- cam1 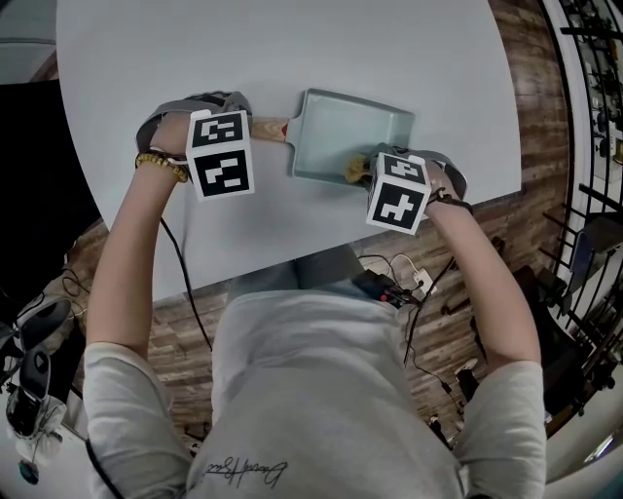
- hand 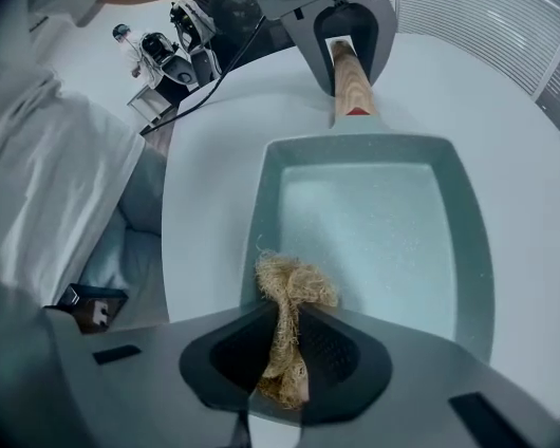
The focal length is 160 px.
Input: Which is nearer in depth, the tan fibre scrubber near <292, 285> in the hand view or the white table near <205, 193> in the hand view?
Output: the tan fibre scrubber
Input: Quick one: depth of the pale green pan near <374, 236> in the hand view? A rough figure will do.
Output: 0.11 m
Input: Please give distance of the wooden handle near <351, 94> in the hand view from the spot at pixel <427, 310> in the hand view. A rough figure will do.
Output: 0.18 m
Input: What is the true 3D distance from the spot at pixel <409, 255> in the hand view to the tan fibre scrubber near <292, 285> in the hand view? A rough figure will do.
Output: 0.09 m
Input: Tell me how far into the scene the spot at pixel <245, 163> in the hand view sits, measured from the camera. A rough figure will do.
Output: 0.18 m
